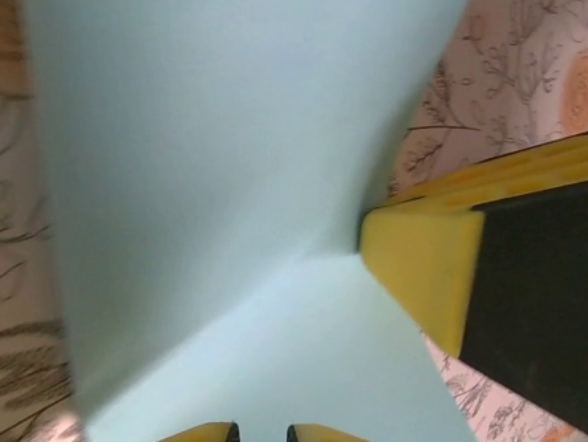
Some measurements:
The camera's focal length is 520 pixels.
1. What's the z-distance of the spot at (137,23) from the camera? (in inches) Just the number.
3.6
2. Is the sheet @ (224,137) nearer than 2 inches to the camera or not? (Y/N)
N
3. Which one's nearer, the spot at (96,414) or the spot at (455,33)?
spot at (96,414)
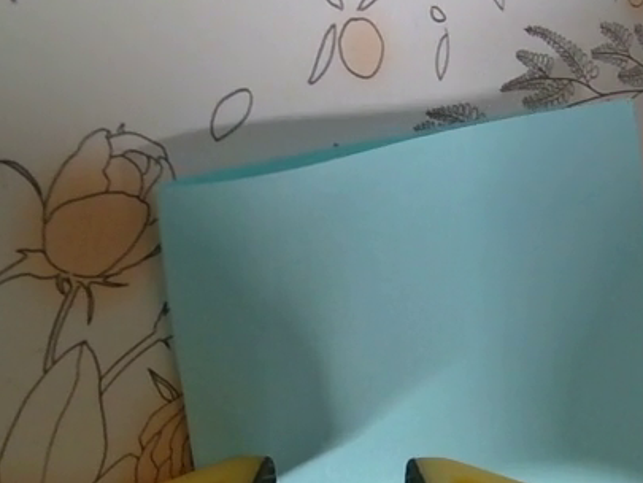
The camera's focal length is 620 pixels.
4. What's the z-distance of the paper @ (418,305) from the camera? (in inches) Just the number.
4.2
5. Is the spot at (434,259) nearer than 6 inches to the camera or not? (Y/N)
Y
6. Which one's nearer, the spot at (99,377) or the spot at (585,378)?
spot at (99,377)
